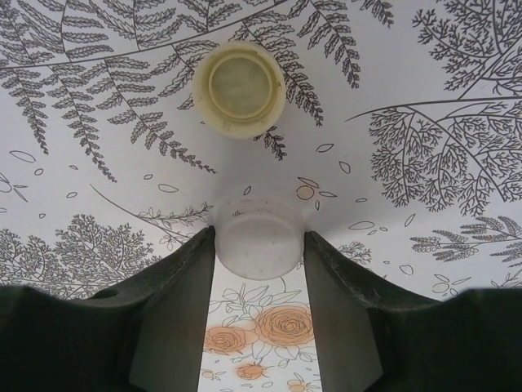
How wide is the white cap, for grasping purposes? Tell me briefly.
=> 3.7 centimetres or so.
At what distance from the camera does the white cap appear? Tell me briefly.
=> Around 13.4 centimetres.
